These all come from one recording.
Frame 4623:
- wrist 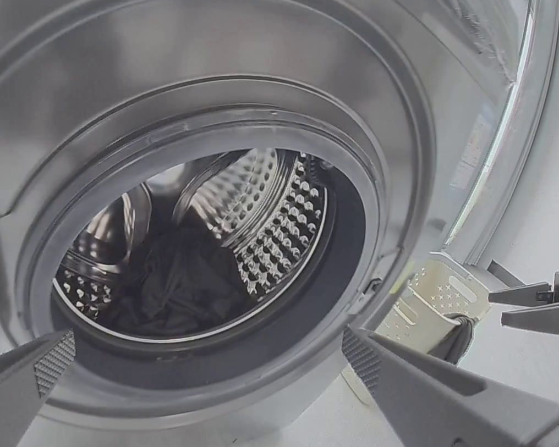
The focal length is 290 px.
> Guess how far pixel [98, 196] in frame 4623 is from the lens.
0.126 meters
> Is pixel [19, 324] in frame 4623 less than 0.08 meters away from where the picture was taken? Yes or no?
no
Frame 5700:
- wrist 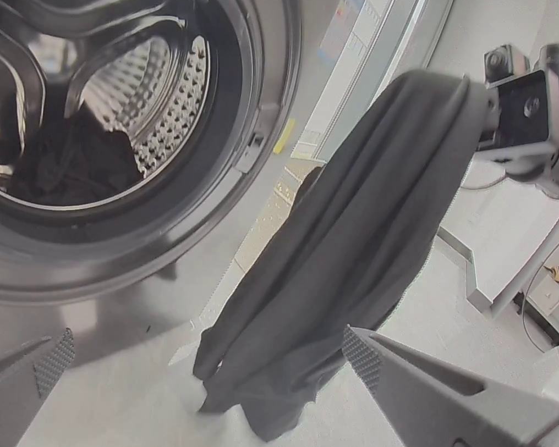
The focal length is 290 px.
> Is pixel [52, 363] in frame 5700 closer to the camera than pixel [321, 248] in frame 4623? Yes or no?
yes
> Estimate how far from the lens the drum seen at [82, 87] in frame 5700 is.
0.372 meters
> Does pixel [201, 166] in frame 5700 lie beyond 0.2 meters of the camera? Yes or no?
yes
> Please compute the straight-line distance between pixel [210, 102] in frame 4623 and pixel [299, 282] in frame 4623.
0.291 meters
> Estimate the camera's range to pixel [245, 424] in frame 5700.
0.518 meters
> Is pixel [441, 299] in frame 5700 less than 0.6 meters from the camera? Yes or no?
no
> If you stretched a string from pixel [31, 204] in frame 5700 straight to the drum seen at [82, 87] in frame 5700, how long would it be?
0.250 meters
